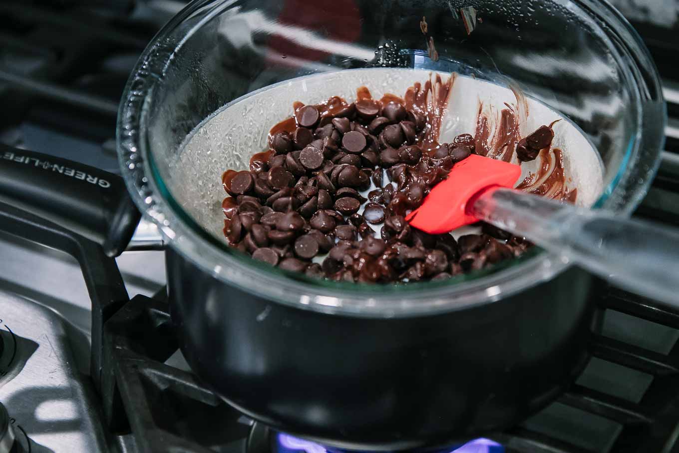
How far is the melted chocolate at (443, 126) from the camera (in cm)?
61.4
